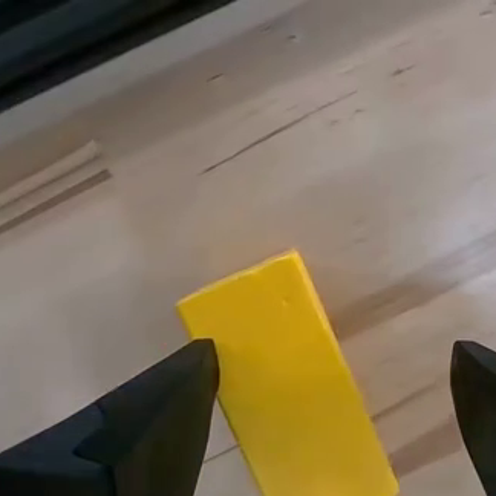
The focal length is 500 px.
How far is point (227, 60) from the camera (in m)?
0.124
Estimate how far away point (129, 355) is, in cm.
13.1
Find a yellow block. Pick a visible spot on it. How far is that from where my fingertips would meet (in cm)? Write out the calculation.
Where the fingertips would meet: at (338, 366), depth: about 11.0 cm
Yellow block: at (300, 423), depth: about 10.3 cm
Ahead = object depth - fingertip depth = 10.3 - 11.0 = -0.7 cm
Right of the fingertips: about -0.8 cm
Down from the fingertips: about 1.1 cm
Distance = sqrt(ahead^2 + right^2 + down^2) = sqrt((-0.7)^2 + (-0.8)^2 + 1.1^2) = 1.5 cm
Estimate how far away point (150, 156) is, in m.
0.126
